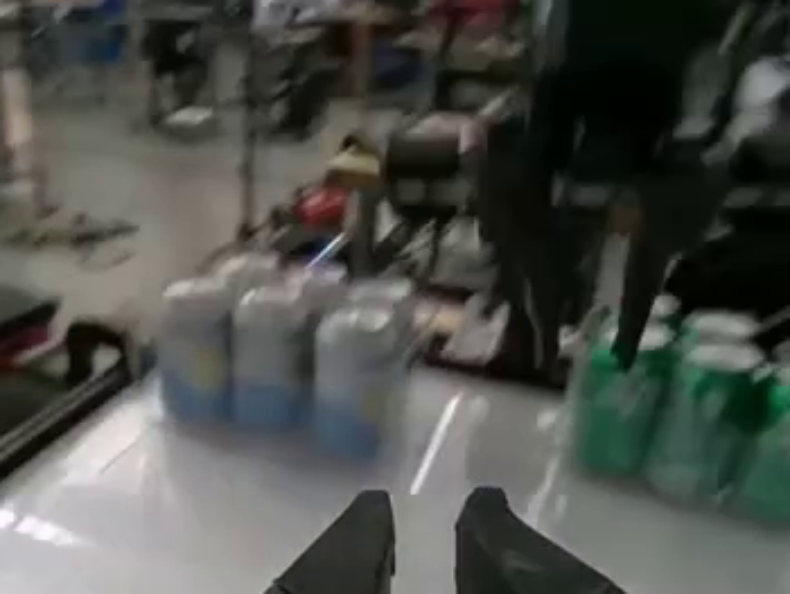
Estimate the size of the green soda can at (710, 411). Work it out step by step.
Real size ≈ 13.2 cm
Endpoints: (684, 500), (731, 344)
Size in the image = √((731 - 684)² + (500 - 344)²) = 163 px
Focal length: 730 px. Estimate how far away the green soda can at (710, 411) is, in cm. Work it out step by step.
Depth = focal length × real size / size in the image = 730 × 13.2 / 163 = 59.1 cm
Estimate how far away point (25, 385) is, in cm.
226.1
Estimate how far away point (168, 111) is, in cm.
527.2
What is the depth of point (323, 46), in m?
4.704
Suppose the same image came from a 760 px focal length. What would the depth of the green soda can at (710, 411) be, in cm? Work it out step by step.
Depth = focal length × real size / size in the image = 760 × 13.2 / 163 = 61.5 cm
